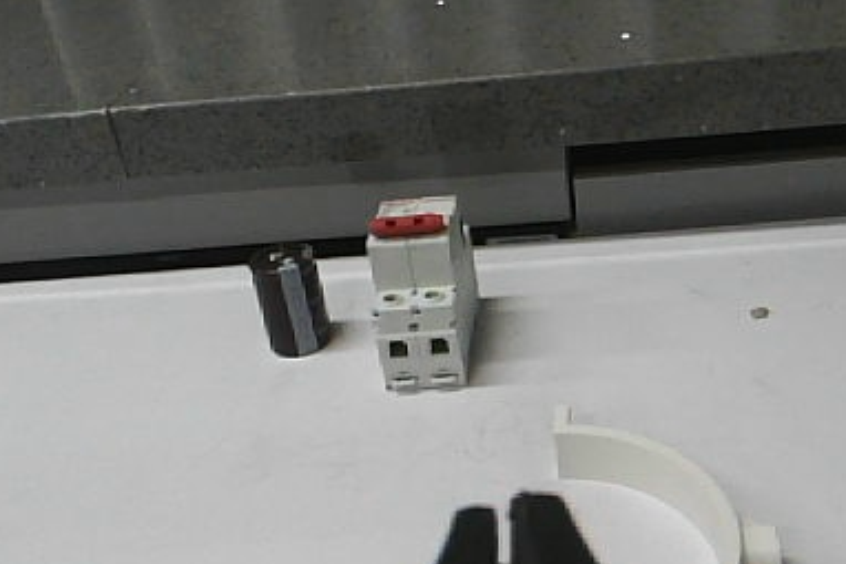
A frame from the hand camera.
width of the dark cylinder? ~28 mm
Can you estimate how long the dark cylinder is? ~50 mm
